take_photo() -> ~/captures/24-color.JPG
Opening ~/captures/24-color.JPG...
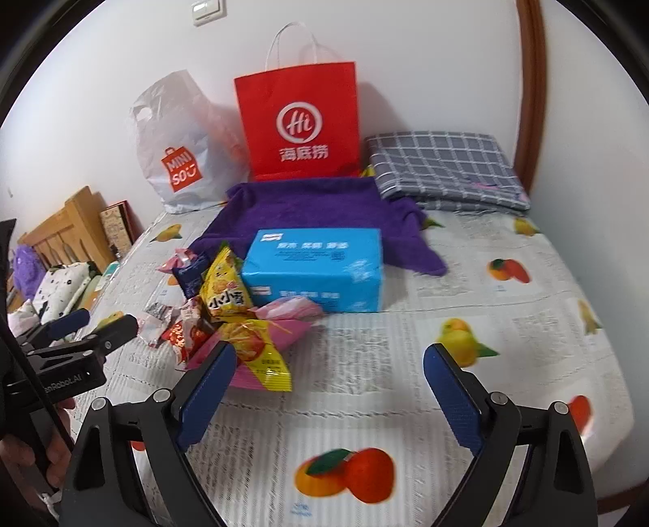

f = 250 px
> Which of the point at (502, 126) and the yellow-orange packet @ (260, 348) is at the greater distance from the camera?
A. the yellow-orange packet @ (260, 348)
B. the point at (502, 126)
B. the point at (502, 126)
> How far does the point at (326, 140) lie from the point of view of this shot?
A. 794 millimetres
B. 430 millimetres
B. 430 millimetres
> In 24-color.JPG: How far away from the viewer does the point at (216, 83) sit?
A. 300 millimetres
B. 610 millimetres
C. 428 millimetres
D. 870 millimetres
C. 428 millimetres
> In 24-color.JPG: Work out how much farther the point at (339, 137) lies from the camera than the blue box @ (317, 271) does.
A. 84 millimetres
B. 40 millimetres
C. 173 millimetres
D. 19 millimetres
C. 173 millimetres
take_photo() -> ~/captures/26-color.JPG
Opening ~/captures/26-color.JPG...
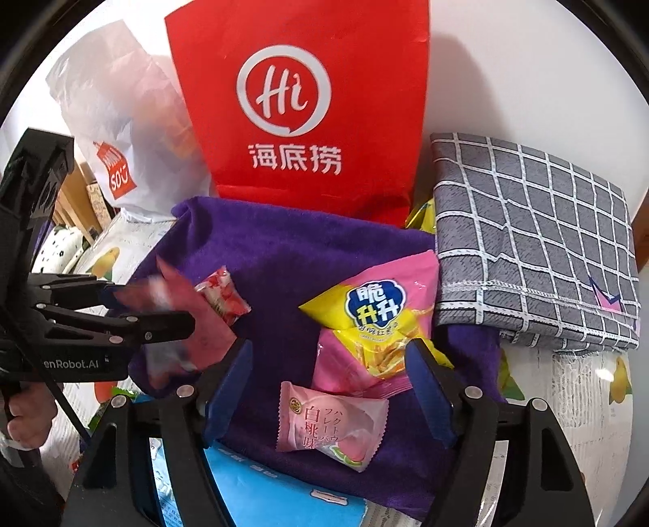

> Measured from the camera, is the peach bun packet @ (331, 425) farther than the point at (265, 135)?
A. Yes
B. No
B. No
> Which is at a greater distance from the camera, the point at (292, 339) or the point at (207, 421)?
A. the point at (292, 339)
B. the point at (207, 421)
A. the point at (292, 339)
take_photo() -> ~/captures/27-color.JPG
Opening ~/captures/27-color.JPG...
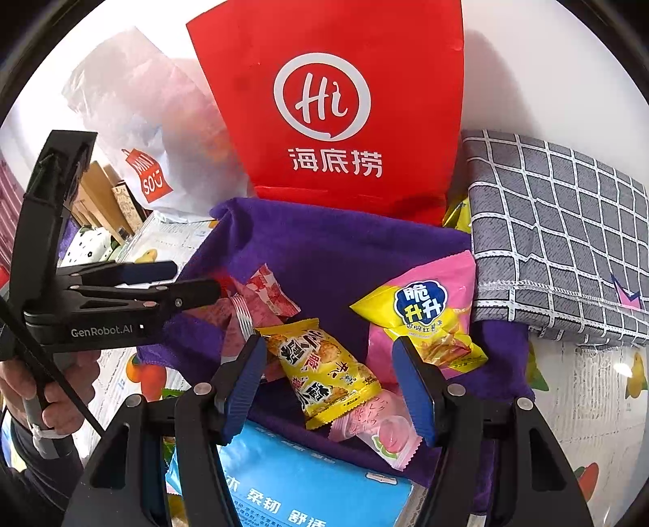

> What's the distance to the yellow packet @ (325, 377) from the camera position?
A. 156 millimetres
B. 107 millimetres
A. 156 millimetres
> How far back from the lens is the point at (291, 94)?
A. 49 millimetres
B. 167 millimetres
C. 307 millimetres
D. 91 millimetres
B. 167 millimetres
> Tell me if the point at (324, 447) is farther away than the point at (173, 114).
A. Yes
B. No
B. No
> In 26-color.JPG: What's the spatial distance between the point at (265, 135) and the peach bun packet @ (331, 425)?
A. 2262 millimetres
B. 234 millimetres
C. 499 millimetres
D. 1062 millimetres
B. 234 millimetres
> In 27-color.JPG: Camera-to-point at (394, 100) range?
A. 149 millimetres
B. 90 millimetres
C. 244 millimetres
A. 149 millimetres
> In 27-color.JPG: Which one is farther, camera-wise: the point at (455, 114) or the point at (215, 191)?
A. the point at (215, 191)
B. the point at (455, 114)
A. the point at (215, 191)
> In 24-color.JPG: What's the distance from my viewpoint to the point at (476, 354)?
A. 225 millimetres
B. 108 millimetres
A. 225 millimetres
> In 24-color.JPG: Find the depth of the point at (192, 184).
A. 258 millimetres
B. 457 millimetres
B. 457 millimetres
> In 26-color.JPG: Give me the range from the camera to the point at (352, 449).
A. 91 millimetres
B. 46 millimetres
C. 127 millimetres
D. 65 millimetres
C. 127 millimetres
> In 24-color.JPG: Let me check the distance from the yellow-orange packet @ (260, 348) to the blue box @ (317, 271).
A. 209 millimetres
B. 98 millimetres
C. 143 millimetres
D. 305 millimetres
B. 98 millimetres
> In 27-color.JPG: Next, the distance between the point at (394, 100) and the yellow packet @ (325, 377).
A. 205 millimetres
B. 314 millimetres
A. 205 millimetres
